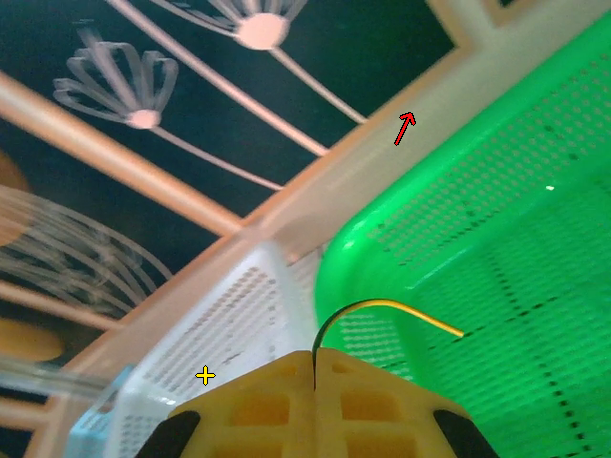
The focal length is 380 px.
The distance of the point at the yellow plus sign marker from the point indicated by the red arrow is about 445 millimeters.
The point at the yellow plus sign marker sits 545 millimeters from the camera.
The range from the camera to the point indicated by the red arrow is 386 millimeters.
